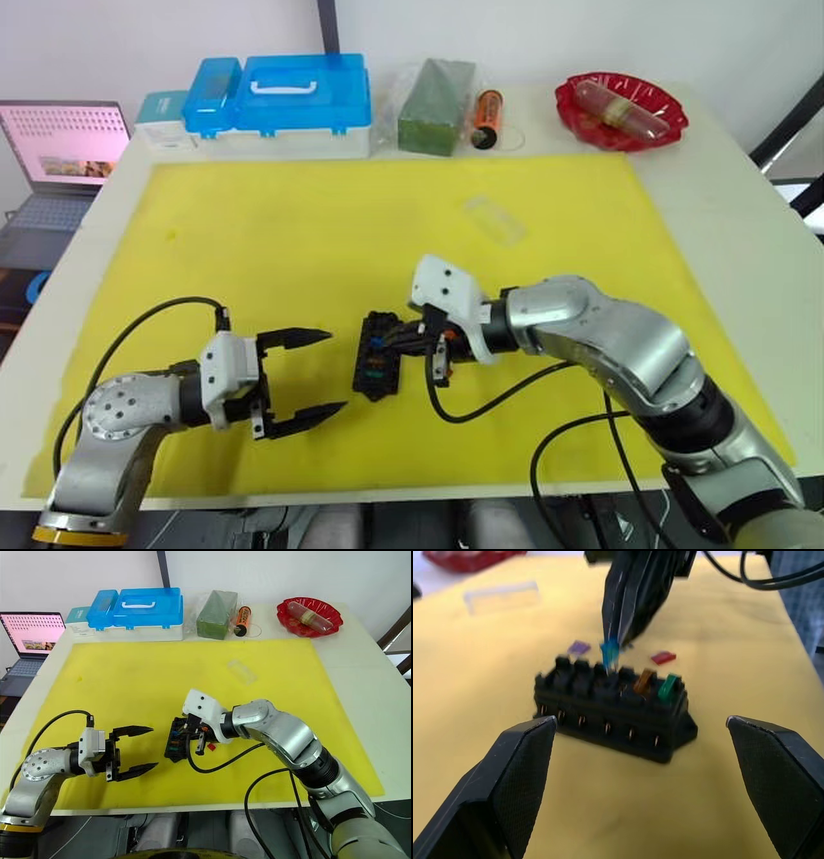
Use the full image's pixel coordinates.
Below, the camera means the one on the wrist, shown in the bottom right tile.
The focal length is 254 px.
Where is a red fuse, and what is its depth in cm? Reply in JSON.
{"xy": [664, 658], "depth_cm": 22.8}
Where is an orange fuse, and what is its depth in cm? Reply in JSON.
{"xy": [643, 679], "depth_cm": 14.9}
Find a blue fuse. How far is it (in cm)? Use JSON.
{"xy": [608, 654], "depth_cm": 14.3}
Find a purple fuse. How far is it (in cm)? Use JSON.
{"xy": [578, 647], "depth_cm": 25.6}
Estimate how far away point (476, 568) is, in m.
0.566
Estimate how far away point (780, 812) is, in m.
0.068
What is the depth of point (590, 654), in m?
0.249
